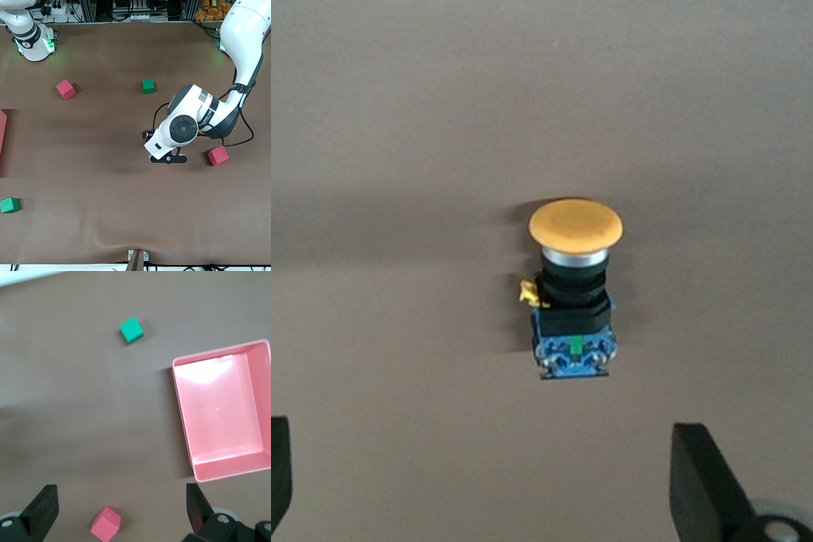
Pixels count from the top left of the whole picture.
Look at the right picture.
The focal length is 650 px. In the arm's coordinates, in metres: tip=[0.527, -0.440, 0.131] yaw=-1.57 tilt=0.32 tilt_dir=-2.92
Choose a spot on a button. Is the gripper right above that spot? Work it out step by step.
Button: pixel (574, 291)
Spot straight below the gripper: (475, 230)
Error right in the picture ≈ 0.041 m
Error up in the picture ≈ -0.018 m
Picture right, in the arm's axes = (cos(yaw), sin(yaw)) = (cos(-1.57), sin(-1.57)) = (0.001, -1.000)
Picture up, in the arm's axes = (-sin(yaw), cos(yaw)) = (1.000, 0.001)
Move = error right · picture right + error up · picture up = 0.041 · (0.001, -1.000) + (-0.018) · (1.000, 0.001) = (-0.018, -0.041) m
Target = tip + move = (0.527, -0.440) + (-0.018, -0.041) = (0.509, -0.481) m
Distance to move = √((-0.018)² + (-0.041)²) = 0.045 m
Lined up (within 0.02 m)? 0.045 ≥ 0.02, so no
